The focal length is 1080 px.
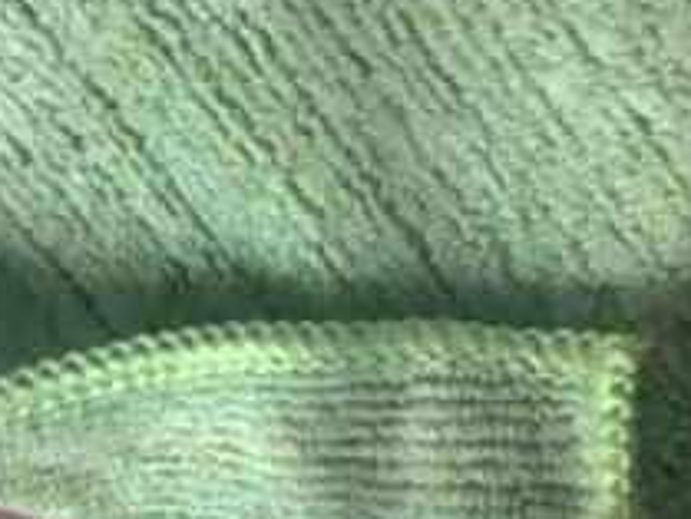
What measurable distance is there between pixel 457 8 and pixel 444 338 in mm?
31

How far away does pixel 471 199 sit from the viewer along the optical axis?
0.102 meters

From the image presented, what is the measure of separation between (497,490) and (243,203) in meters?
0.041

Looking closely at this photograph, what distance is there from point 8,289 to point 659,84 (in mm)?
89

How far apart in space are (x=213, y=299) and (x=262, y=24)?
3.2 cm

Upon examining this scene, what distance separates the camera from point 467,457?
0.103m

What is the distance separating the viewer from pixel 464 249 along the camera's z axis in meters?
0.104

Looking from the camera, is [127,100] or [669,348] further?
[127,100]

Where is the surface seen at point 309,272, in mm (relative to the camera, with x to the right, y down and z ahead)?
(-3, 1, 116)

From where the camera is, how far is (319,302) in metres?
0.116

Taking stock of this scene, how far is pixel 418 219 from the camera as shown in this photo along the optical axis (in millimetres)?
106

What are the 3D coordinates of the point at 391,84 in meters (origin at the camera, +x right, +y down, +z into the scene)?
(0.005, -0.016, 0.103)

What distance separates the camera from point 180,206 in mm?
123

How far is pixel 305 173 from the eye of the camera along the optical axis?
0.368 ft

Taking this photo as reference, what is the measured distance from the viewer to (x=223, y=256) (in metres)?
0.122

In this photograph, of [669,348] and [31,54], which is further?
[31,54]

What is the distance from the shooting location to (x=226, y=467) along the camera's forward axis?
12.1 cm

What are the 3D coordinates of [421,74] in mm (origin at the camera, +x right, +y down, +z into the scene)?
(7, -17, 100)
